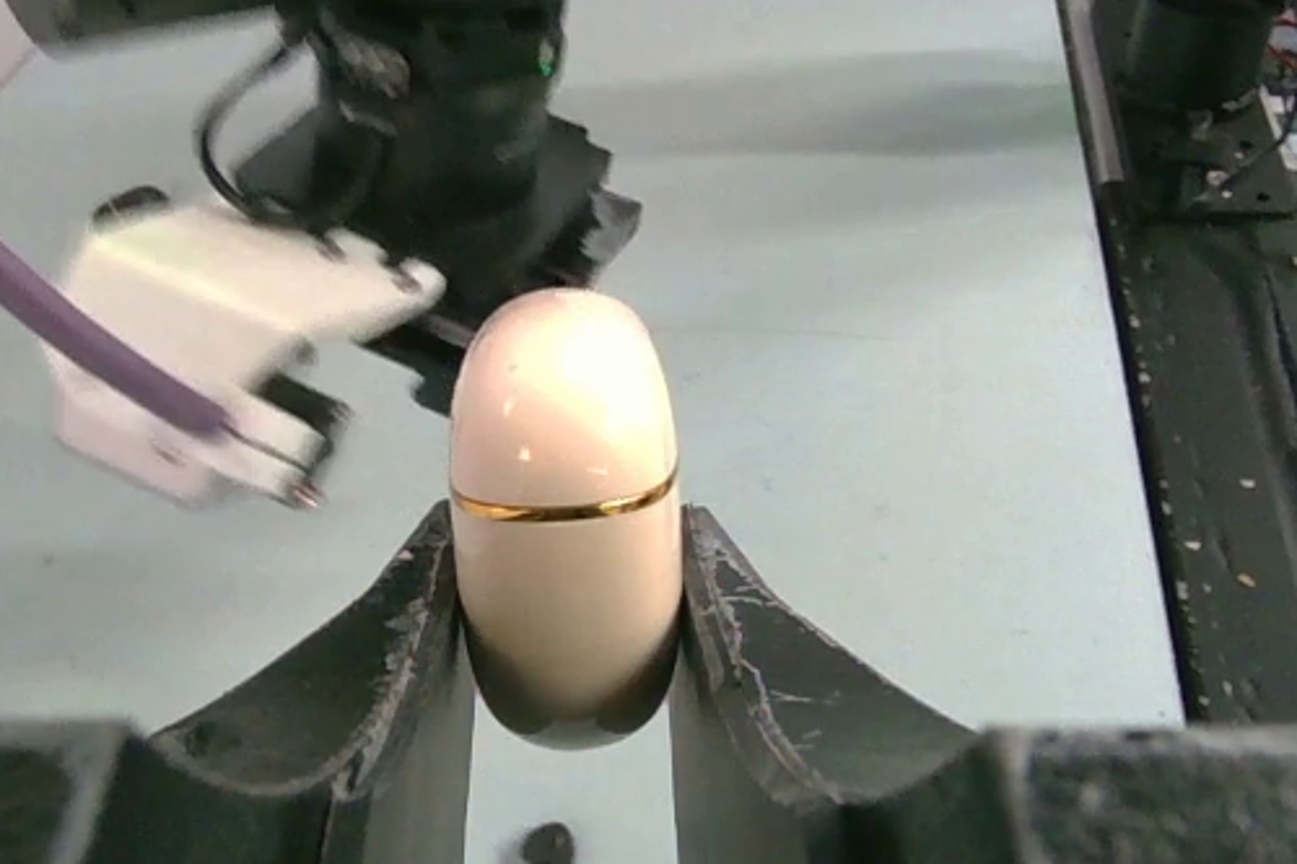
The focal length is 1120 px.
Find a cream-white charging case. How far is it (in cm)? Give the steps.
Pixel: (564, 419)
Opposite edges: (565, 289), (565, 745)
Apparent size = 745 - 289 = 456 px
Physical size ~ 4.5 cm
Distance from the camera = focal length * physical size / apparent size = 1120 * 4.5 / 456 = 11.1 cm
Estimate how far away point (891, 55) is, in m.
0.654
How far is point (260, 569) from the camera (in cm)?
46.9
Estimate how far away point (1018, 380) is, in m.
0.481
